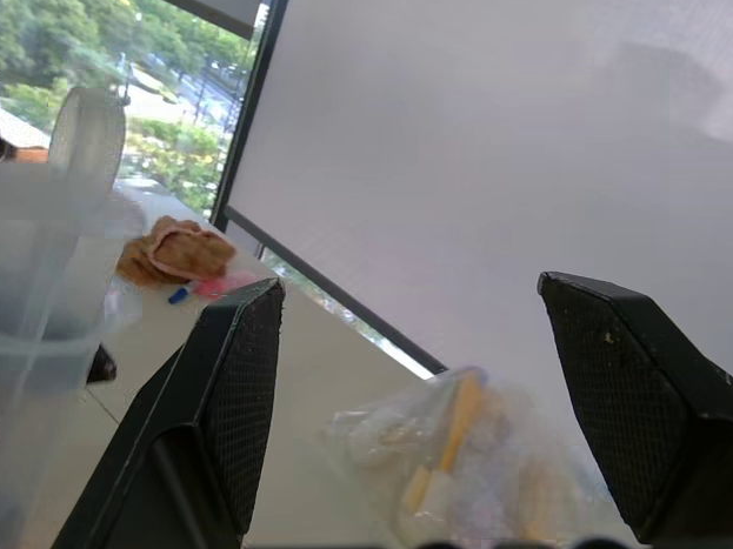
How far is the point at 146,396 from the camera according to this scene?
0.064 m

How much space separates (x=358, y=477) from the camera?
452mm

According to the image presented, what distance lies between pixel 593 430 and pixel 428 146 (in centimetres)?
74.3

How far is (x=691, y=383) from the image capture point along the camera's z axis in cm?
6.3

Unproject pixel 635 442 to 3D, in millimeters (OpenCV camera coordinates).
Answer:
(40, 25, 70)

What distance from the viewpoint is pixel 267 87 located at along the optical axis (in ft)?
3.221

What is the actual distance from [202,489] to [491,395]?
546 mm

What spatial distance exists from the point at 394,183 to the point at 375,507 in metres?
0.547

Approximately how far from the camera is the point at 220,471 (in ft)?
0.209

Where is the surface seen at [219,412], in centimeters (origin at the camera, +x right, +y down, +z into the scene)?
(-2.0, 1.9, 6.5)

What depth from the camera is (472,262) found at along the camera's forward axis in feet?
2.463

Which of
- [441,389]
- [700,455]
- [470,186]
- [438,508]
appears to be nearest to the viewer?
[700,455]

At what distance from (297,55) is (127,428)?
39.06 inches

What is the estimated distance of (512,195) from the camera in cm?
71.2

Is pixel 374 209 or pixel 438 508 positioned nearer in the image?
pixel 438 508

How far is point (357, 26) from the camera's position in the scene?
0.848 m

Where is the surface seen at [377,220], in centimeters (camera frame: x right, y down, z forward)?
(1.9, -9.7, 84.7)

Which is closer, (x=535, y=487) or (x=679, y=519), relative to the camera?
(x=679, y=519)

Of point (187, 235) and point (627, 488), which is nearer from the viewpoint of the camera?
point (627, 488)

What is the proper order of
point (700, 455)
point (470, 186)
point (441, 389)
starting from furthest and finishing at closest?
point (470, 186) > point (441, 389) > point (700, 455)

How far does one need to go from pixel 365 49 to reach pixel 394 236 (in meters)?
0.345

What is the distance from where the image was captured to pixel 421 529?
394 millimetres

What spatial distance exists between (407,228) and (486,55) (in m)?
0.297
